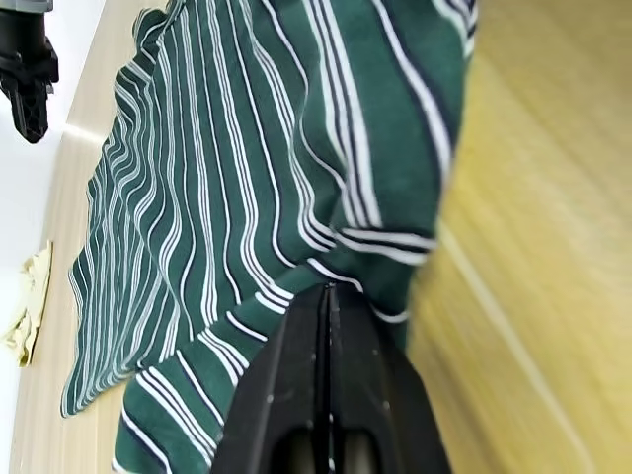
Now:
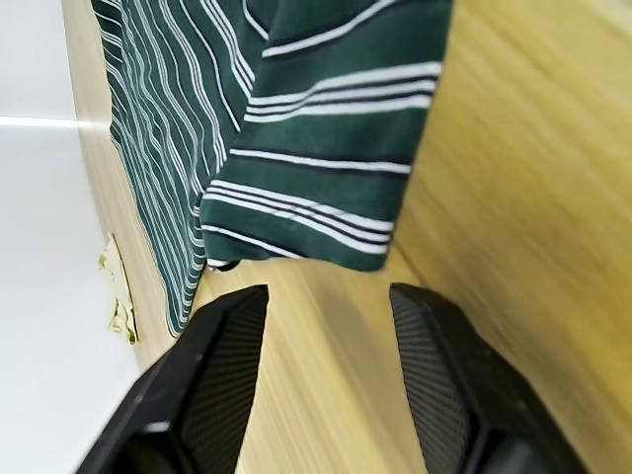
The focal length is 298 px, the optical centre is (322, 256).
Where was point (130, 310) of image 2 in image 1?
[36, 328]
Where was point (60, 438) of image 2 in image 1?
out of view
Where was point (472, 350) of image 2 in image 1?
on the gripper
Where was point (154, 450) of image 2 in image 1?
on the gripper
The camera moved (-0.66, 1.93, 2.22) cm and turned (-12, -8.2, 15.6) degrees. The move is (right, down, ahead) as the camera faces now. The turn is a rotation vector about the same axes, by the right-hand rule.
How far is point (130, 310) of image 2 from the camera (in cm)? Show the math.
Match in image 1: (36, 328)
Lens distortion: small
Corrected for the turn = (36, 328) rotated by (12, 8.2, -15.6) degrees = (135, 318)
Parallax in y = 318 - 310 = 8 px, too small to triangulate
Depth by eye ≈ 58.9 cm
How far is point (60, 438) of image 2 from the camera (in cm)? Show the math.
Match in image 1: out of view, so can't triangulate
Depth by eye ≈ 55.1 cm
